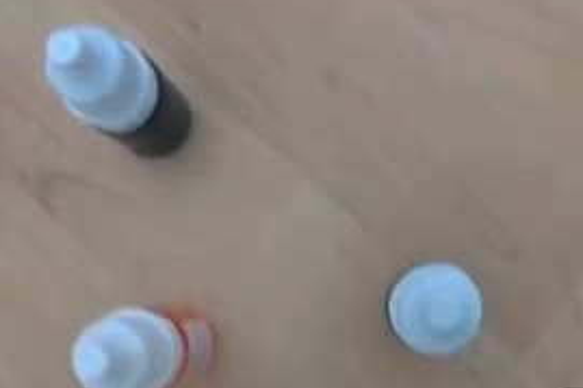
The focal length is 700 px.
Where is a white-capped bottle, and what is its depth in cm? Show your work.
Location: (434, 295)
Opposite edges: (389, 309), (482, 309)
Span in the image = 482 - 389 = 93 px
Real span ~ 1.7 cm
Depth = focal length * real span / span in the image = 700 * 1.7 / 93 = 12.8 cm
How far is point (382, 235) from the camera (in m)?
0.16
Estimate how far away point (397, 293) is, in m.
0.13
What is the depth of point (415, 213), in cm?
16.3
